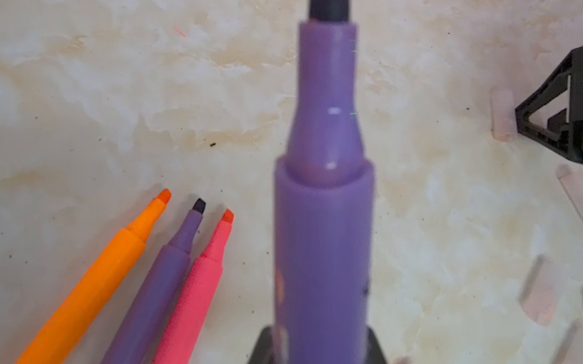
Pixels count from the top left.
Question: I'd like the distance from the camera to the purple pen at pixel (x=324, y=190). Roughly is fine.
Answer: 6 cm

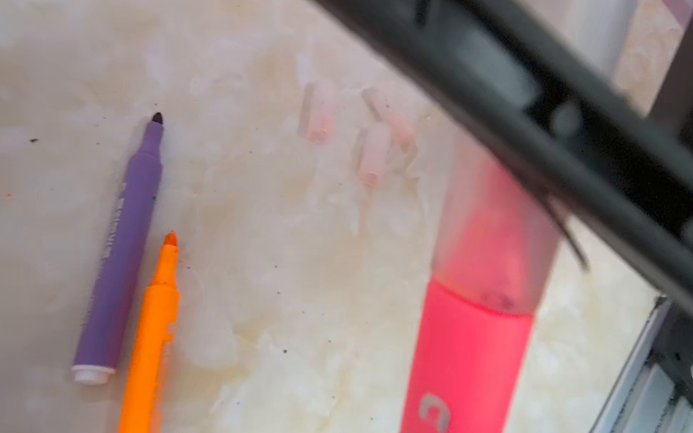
Question: I'd like the distance from the camera to the point at (x=105, y=273). Roughly is fine.
Answer: 22 cm

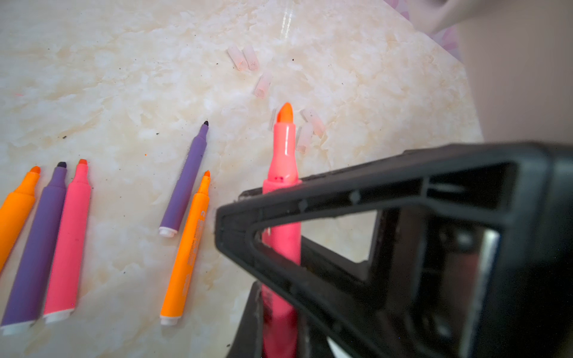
Question: I'd like the distance from the camera to the point at (x=390, y=65). Roughly is fine.
Answer: 37 cm

